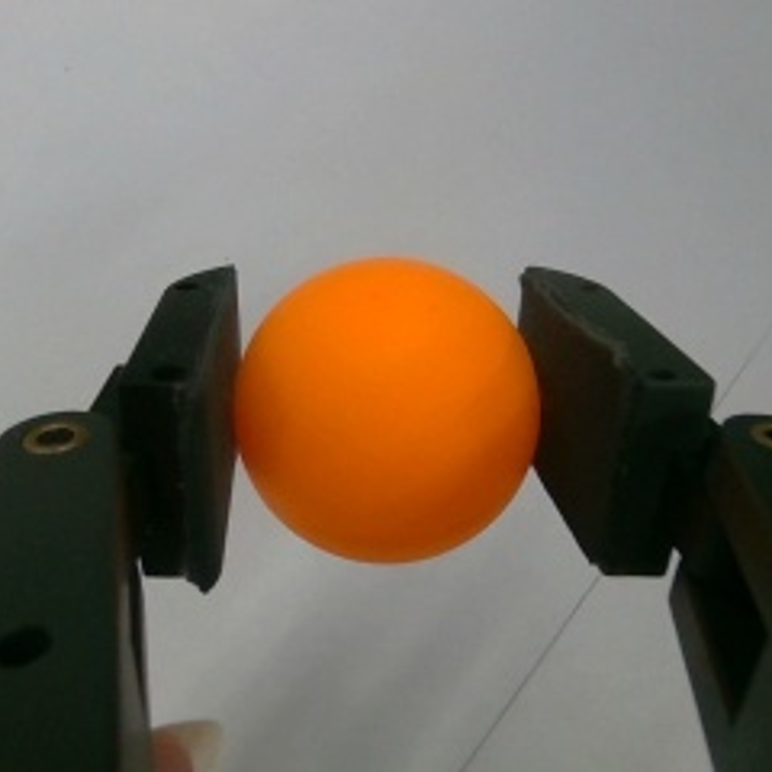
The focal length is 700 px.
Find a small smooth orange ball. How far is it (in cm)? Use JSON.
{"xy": [384, 384], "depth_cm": 9.5}
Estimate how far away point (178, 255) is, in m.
0.226
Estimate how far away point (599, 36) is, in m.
0.304
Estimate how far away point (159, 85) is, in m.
0.262
